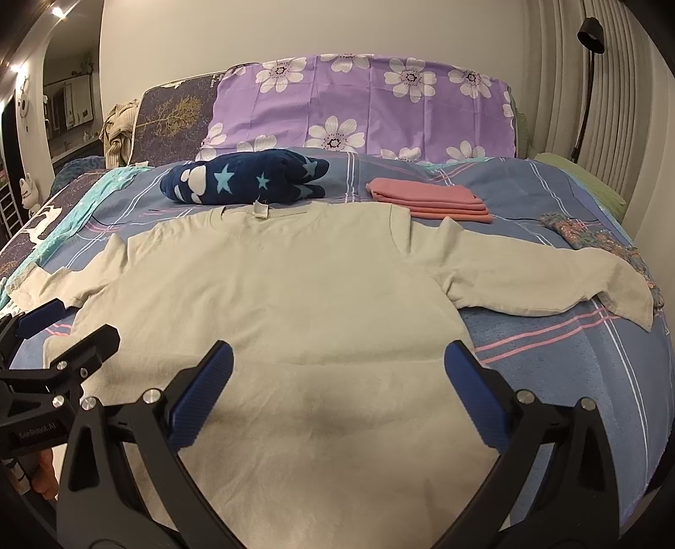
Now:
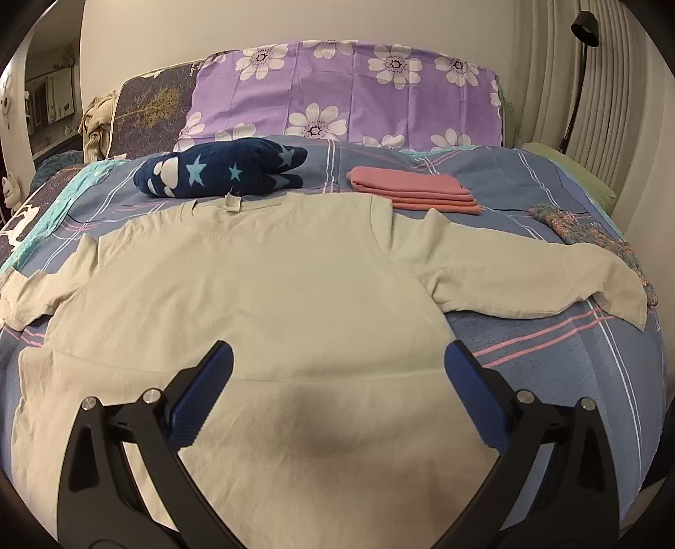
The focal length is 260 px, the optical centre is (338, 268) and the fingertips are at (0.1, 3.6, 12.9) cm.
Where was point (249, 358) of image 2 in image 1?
[277, 345]
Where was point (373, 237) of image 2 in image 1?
[392, 242]
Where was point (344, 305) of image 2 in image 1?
[366, 300]
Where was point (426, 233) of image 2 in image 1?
[441, 239]
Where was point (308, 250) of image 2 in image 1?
[333, 253]
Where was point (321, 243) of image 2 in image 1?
[345, 247]
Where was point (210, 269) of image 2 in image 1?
[240, 268]
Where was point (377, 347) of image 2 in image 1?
[396, 337]
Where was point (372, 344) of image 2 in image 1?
[392, 335]
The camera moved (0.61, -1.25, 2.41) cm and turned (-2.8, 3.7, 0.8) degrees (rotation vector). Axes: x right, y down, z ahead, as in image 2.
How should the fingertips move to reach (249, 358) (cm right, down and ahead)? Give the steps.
In image 1: (277, 345)
Lens distortion: too large to triangulate
Estimated depth ≈ 17.3 cm
Right of the camera ≈ -6.5 cm
Down from the camera ≈ 6.6 cm
From the fingertips = (right, down, depth) − fingertips = (-6.5, 6.6, 17.3) − (0.1, 3.6, 12.9) = (-6.6, 3.0, 4.4) cm
Would the fingertips close on that exact spot? no
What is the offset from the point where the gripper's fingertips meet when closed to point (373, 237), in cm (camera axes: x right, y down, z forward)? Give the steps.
In image 1: (392, 242)
Lens distortion: small
Corrected for the turn = (392, 242) rotated by (2.8, -3.7, -0.8) degrees = (375, 229)
Parallax in y = 229 − 237 = -8 px, too small to triangulate
Estimated depth ≈ 28.2 cm
Right of the camera = (x − centre x) × depth ÷ focal length = (373 − 338) × 28.2 ÷ 260 = 3.8 cm
Down from the camera = (y − centre y) × depth ÷ focal length = (237 − 268) × 28.2 ÷ 260 = -3.4 cm
From the fingertips = (right, down, depth) − fingertips = (3.8, -3.4, 28.2) − (0.1, 3.6, 12.9) = (3.7, -7.0, 15.3) cm
Would the fingertips close on that exact spot? no
